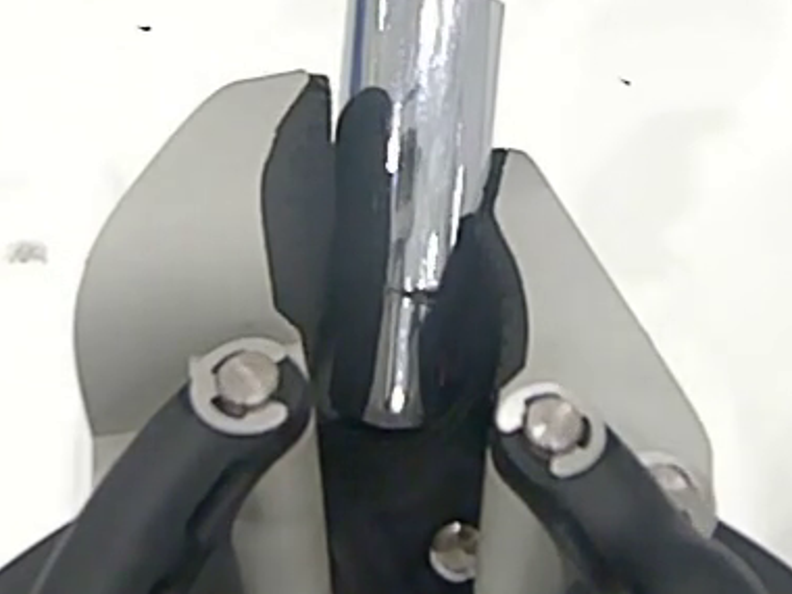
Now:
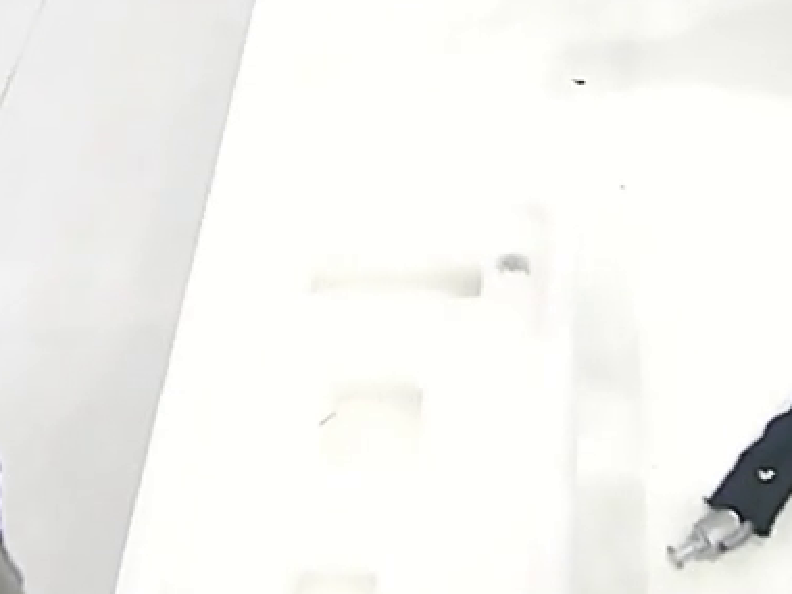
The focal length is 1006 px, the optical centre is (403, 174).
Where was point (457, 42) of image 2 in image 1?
out of view
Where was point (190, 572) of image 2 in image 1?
out of view
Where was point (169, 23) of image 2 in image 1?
out of view
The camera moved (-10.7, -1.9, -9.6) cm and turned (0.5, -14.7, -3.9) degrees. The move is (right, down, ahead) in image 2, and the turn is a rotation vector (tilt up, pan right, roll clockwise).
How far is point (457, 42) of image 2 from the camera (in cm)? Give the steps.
Same point in image 1: out of view, so can't triangulate
Depth ≈ 69.5 cm
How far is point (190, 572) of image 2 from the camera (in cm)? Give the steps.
Same point in image 1: out of view, so can't triangulate
Depth ≈ 44.9 cm
